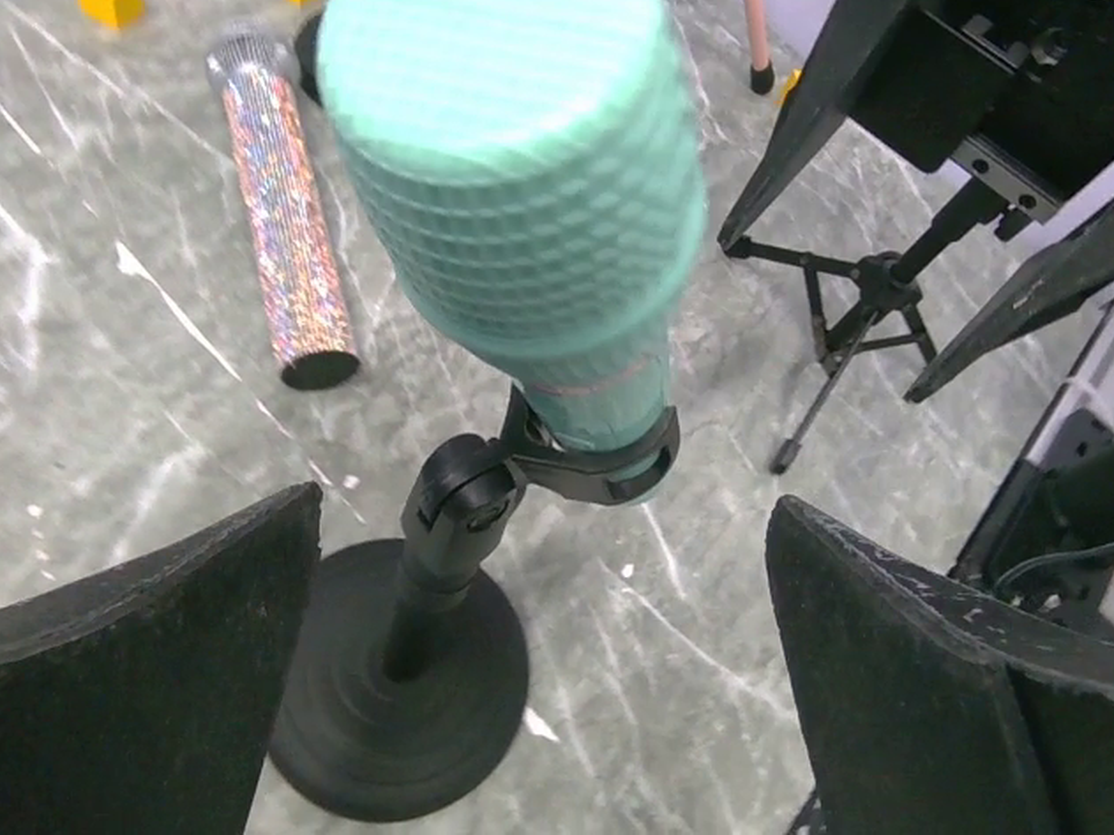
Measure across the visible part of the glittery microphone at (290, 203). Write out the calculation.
True size ≈ 3.6 cm
Opposite edges: (248, 214), (319, 197)
Size in the image = √((319 − 248)² + (214 − 197)²) = 73 px
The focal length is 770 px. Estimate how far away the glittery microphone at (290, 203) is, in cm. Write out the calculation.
Distance from the camera = focal length × true size ÷ size in the image = 770 × 3.6 ÷ 73 = 38.0 cm
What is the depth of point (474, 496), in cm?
17.3
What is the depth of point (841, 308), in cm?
53.8
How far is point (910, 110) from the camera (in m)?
0.26
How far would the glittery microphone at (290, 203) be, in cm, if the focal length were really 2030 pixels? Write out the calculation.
Distance from the camera = focal length × true size ÷ size in the image = 2030 × 3.6 ÷ 73 = 100.1 cm
